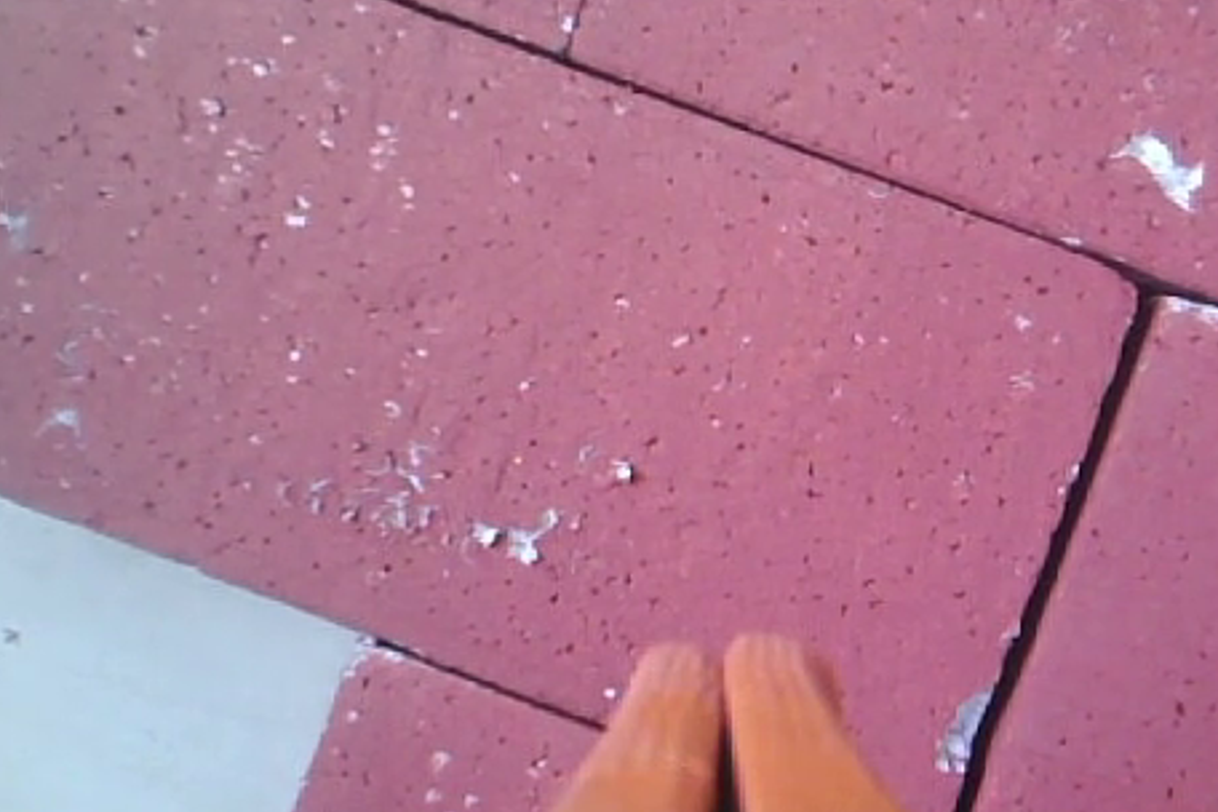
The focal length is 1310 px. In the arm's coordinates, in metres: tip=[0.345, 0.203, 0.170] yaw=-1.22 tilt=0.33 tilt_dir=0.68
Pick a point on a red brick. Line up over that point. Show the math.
Red brick: pixel (255, 351)
Where the gripper would land: (799, 525)
Gap right in the image ≈ -0.109 m
Gap up in the image ≈ 0.033 m
Image right, in the arm's axes = (cos(yaw), sin(yaw)) = (cos(-1.22), sin(-1.22)) = (0.344, -0.939)
Image up, in the arm's axes = (-sin(yaw), cos(yaw)) = (0.939, 0.344)
Move = gap right * image right + gap up * image up = -0.109 * (0.344, -0.939) + 0.033 * (0.939, 0.344) = (-0.007, 0.114) m
New position = tip + move = (0.345, 0.203) + (-0.007, 0.114) = (0.338, 0.317) m
Length of the move = sqrt((-0.007)^2 + 0.114^2) = 0.114 m
Lined up to begin with (within 0.02 m)? 0.114 >= 0.02, so no
